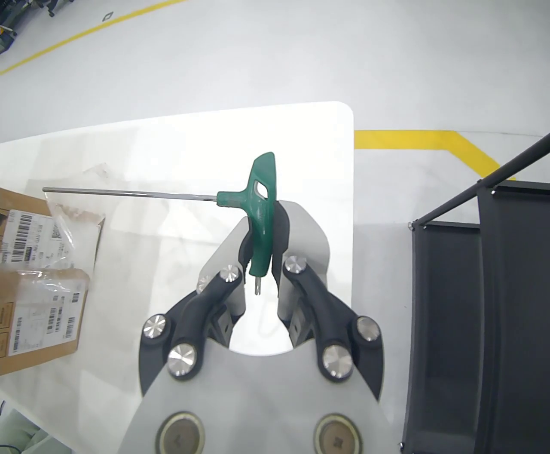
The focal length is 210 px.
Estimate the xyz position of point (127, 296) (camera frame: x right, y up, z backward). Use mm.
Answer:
(-219, -121, -319)

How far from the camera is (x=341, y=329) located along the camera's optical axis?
0.07 m

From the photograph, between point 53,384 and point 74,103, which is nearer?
point 53,384

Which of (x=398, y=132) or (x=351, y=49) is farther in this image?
(x=351, y=49)

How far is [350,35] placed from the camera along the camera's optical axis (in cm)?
110.8

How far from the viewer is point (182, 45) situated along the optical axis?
1.47 metres

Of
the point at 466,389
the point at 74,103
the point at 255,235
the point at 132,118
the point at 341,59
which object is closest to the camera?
the point at 255,235

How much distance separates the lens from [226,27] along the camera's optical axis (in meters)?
1.40

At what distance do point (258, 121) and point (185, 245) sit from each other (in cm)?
22.6

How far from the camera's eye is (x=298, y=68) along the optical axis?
1.14 m

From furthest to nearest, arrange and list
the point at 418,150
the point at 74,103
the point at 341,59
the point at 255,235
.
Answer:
1. the point at 74,103
2. the point at 341,59
3. the point at 418,150
4. the point at 255,235

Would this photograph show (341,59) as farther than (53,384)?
Yes

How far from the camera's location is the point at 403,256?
0.78 metres

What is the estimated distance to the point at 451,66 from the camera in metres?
0.91

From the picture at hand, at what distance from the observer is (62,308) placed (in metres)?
0.29

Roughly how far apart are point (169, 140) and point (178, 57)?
1.58 metres

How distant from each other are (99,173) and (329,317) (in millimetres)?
488

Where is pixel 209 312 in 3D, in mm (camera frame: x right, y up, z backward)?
(-20, -33, -72)

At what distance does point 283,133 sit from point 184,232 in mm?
216

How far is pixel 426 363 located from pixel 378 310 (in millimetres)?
216

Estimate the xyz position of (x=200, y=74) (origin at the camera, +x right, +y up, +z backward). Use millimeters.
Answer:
(-440, 977, -1329)

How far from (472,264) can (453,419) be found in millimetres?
523

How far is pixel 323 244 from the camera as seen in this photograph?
0.10 metres
